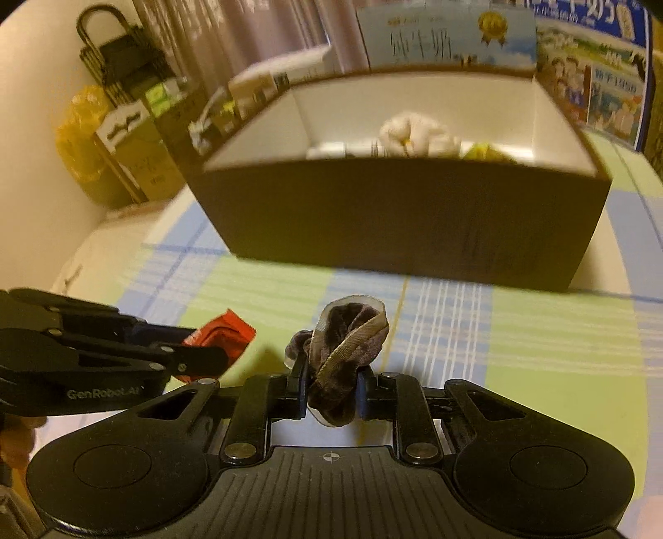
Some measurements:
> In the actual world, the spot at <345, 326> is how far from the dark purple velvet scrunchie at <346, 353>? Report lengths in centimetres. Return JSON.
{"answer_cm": 1.8}
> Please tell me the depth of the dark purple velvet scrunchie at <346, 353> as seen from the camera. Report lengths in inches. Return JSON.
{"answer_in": 4.5}
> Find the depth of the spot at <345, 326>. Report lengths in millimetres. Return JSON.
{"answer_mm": 130}
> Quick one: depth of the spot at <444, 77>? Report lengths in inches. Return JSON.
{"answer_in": 12.0}
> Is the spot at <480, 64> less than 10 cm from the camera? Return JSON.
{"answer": false}
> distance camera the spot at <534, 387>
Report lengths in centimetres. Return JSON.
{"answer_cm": 17.7}
